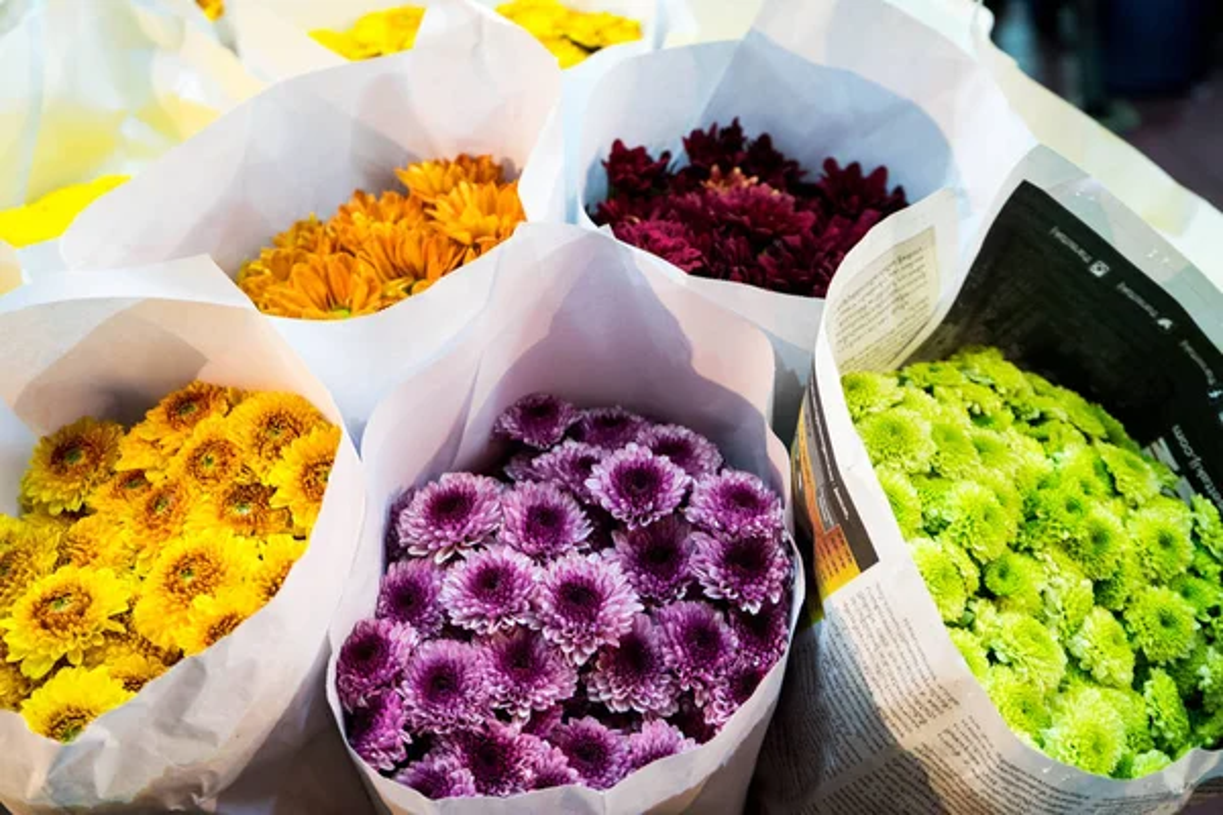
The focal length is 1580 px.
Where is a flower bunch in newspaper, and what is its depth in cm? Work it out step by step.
Position in the image: (565, 610)
Edge pixels: (349, 736), (769, 492)
Apparent size = √((769 - 349)² + (736 - 492)²) = 486 px
True size ≈ 20.0 cm
Distance = focal length · true size / apparent size = 1580 · 20.0 / 486 = 65.0 cm
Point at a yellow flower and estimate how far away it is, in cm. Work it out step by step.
Position in the image: (188, 581)
Edge pixels: (137, 632), (237, 536)
Apparent size = √((237 - 137)² + (632 - 536)²) = 139 px
True size ≈ 5.7 cm
Distance = focal length · true size / apparent size = 1580 · 5.7 / 139 = 64.8 cm
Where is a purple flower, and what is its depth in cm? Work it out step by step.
Position in the image: (586, 604)
Edge pixels: (573, 661), (596, 555)
Apparent size = √((596 - 573)² + (661 - 555)²) = 108 px
True size ≈ 4.4 cm
Distance = focal length · true size / apparent size = 1580 · 4.4 / 108 = 64.4 cm
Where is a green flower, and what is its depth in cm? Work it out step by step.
Position in the image: (1166, 712)
Edge pixels: (1154, 669), (1177, 754)
Apparent size = √((1177 - 1154)² + (754 - 669)²) = 88 px
True size ≈ 3.7 cm
Distance = focal length · true size / apparent size = 1580 · 3.7 / 88 = 66.4 cm
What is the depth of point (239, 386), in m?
0.724
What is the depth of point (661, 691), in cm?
63.8
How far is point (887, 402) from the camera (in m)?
0.723
